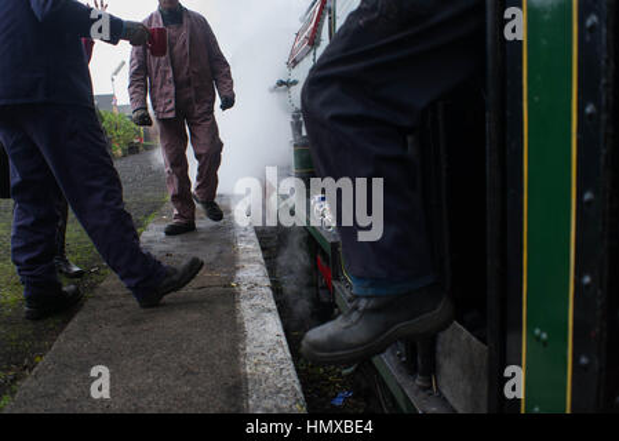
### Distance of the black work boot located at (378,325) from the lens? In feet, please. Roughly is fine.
5

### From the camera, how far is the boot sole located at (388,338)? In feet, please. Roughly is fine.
5

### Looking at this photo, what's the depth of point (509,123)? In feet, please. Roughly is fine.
4

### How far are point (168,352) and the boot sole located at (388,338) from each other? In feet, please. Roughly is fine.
2

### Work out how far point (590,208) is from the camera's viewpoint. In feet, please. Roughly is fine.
4

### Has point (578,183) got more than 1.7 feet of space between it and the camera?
Yes.

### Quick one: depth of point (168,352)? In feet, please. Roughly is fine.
6

